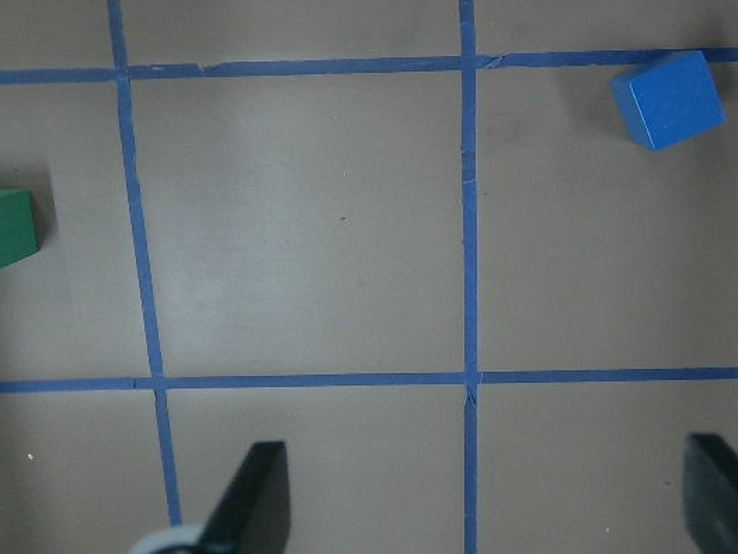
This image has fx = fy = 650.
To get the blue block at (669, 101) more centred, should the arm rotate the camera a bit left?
no
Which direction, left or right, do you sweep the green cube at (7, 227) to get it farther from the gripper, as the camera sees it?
left
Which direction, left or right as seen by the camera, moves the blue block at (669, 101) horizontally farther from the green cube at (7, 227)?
right
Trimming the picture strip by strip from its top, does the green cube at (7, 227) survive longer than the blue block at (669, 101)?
yes
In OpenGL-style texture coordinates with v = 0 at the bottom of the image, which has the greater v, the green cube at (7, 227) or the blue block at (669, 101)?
the blue block
